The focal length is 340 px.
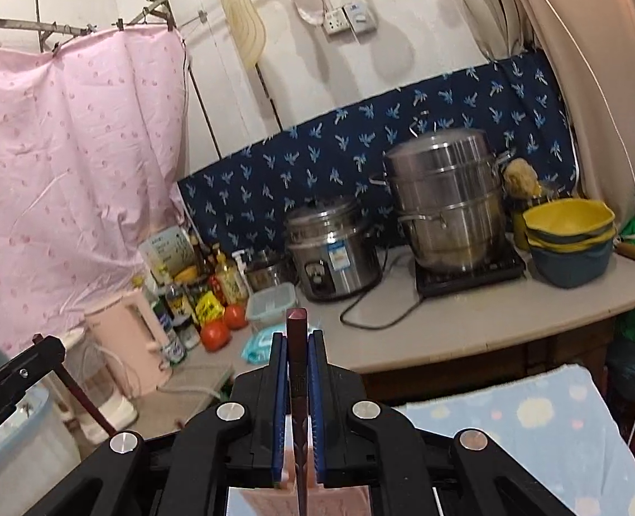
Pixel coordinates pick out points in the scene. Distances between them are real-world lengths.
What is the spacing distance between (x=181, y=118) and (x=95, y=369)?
101.8 cm

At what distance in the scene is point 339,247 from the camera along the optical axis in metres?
0.920

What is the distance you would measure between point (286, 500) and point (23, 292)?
78.2cm

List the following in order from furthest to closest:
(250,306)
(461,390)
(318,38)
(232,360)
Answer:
(318,38)
(250,306)
(232,360)
(461,390)

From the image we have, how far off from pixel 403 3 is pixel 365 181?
0.688 metres

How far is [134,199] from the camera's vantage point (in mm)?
1065

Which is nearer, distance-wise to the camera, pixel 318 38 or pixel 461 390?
pixel 461 390

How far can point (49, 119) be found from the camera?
0.752 meters

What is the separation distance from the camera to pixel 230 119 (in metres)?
1.256

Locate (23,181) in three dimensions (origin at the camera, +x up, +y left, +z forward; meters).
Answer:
(0.204, 0.765, 0.645)

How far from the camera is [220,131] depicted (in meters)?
1.280

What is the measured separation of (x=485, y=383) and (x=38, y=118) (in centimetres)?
142.2

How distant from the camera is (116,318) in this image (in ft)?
2.232

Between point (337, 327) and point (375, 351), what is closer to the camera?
point (375, 351)

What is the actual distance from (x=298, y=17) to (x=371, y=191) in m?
0.717

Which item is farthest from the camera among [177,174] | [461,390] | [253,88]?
[177,174]

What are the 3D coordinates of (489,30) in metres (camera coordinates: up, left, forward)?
(0.758, -0.587, 0.868)

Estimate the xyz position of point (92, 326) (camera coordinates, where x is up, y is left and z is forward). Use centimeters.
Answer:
(-15.8, 51.6, 66.4)

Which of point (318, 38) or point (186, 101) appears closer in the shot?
point (318, 38)

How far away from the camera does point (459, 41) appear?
0.971 meters

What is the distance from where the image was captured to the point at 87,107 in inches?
34.93

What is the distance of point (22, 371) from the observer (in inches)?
5.13

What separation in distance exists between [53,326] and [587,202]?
136.8 cm
